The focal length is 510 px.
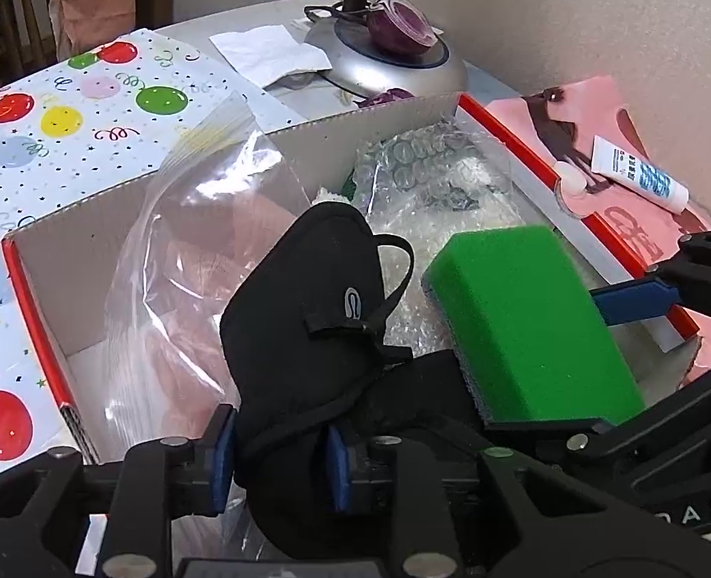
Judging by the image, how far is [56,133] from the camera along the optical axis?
1.196ft

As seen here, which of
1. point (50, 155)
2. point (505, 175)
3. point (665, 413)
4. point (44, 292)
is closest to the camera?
point (665, 413)

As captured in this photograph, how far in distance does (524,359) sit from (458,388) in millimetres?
29

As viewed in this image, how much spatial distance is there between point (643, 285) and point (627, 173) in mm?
338

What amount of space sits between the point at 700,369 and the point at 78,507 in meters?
0.41

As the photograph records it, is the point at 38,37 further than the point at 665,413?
Yes

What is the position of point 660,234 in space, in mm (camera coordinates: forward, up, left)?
(442, 53, -306)

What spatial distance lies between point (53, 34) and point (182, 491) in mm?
994

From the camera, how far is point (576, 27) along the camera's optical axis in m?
0.51

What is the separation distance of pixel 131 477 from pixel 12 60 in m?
0.96

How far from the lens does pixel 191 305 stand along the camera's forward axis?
0.18 m

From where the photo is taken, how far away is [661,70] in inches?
18.53

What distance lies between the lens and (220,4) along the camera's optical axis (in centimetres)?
83.3

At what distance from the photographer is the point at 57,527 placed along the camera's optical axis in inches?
2.53

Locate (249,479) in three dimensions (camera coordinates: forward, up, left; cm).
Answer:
(12.7, -5.0, 2.7)

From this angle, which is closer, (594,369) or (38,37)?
(594,369)

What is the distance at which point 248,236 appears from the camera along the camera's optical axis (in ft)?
0.63

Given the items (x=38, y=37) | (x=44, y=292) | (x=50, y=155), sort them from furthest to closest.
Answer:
1. (x=38, y=37)
2. (x=50, y=155)
3. (x=44, y=292)

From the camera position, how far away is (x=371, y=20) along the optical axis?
0.45 meters

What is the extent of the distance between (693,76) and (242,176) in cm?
53.8

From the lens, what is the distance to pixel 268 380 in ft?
0.45

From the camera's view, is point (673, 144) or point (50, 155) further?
point (673, 144)

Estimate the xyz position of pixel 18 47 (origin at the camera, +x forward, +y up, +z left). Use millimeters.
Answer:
(710, 453, 599)
